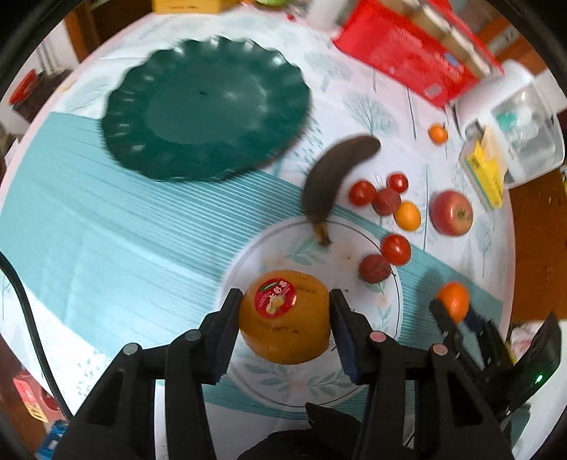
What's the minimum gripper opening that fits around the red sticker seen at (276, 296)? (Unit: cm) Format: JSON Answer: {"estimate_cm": 2.0}
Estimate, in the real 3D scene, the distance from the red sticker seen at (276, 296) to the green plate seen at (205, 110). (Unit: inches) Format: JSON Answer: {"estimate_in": 8.3}
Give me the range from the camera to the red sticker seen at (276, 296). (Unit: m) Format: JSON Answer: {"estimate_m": 0.092}
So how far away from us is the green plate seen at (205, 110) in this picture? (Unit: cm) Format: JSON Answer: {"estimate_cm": 19.5}
